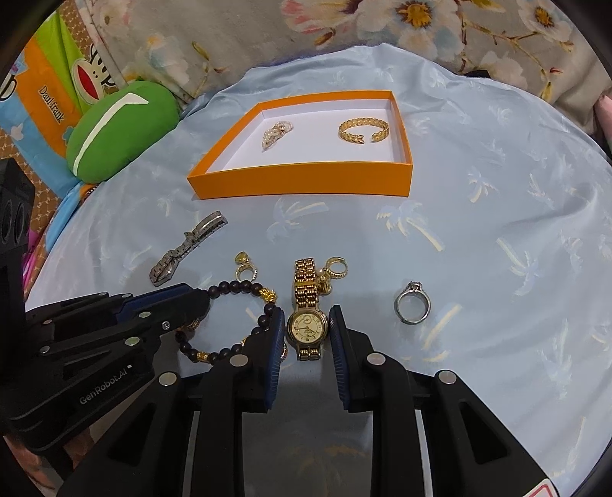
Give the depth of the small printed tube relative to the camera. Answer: This image doesn't seem to have a small printed tube in it.
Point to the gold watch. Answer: 306,325
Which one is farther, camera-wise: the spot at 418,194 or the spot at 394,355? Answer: The spot at 418,194.
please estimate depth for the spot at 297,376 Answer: ~113 millimetres.
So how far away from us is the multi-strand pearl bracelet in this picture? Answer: I'd need a view that shows the multi-strand pearl bracelet, and this one doesn't.
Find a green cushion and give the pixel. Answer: 122,129
